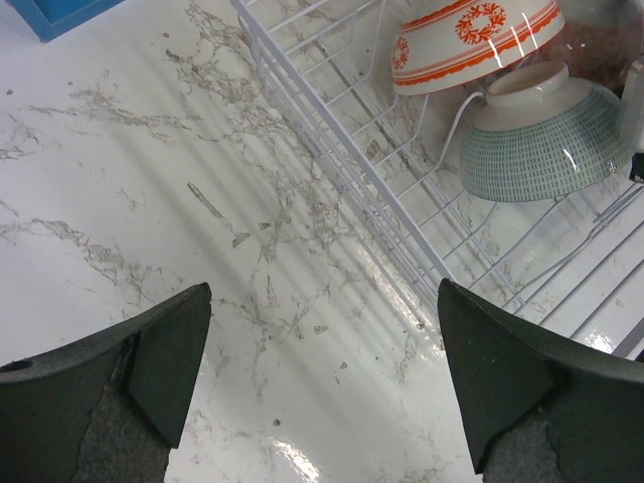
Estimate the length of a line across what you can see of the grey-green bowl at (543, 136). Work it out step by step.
Real size ≈ 8.8 cm
Edge pixels: (527, 66), (553, 198)
Apparent size = √((553 − 527)² + (198 − 66)²) = 135 px
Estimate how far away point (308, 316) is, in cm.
30.2
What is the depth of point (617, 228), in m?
0.371
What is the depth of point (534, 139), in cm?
23.4
